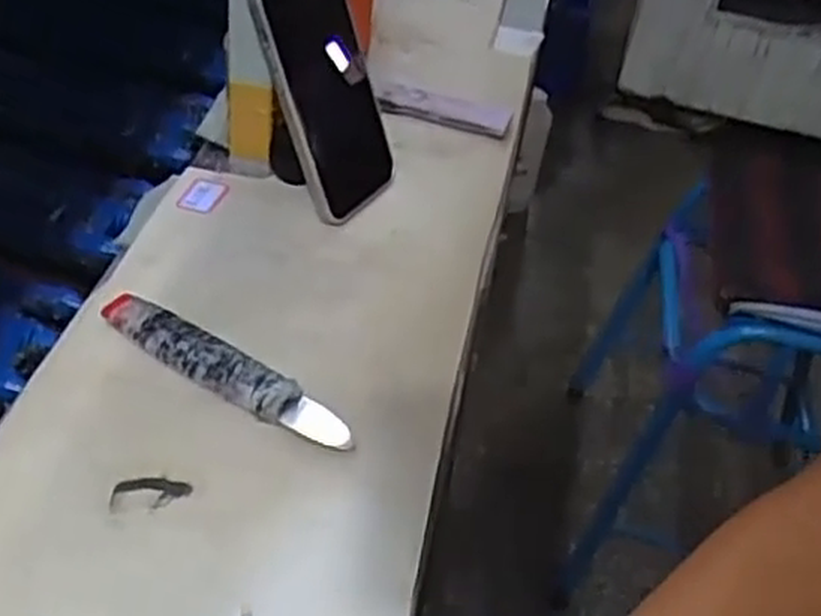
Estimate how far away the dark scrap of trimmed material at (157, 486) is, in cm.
46.6
